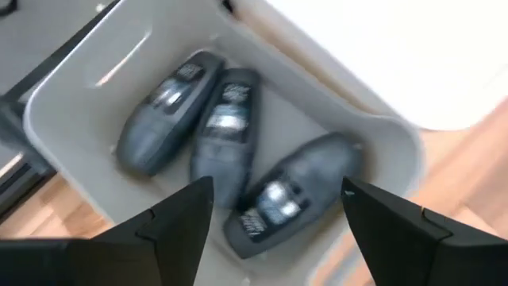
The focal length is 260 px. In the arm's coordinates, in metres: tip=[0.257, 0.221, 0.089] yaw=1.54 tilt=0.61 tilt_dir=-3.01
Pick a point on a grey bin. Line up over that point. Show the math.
Grey bin: at (151, 32)
Going straight down, the gripper lands at: (282, 197)
Error right in the picture ≈ -0.086 m
Error up in the picture ≈ 0.111 m
Picture right, in the arm's axes = (cos(yaw), sin(yaw)) = (cos(1.54), sin(1.54)) = (0.031, 1.000)
Picture up, in the arm's axes = (-sin(yaw), cos(yaw)) = (-1.000, 0.031)
Move = error right * picture right + error up * picture up = -0.086 * (0.031, 1.000) + 0.111 * (-1.000, 0.031) = (-0.114, -0.083) m
Goal = tip + move = (0.257, 0.221) + (-0.114, -0.083) = (0.143, 0.138) m
Length of the move = sqrt((-0.114)^2 + (-0.083)^2) = 0.141 m
Lined up before the move (within 0.02 m)? 0.141 >= 0.02, so no
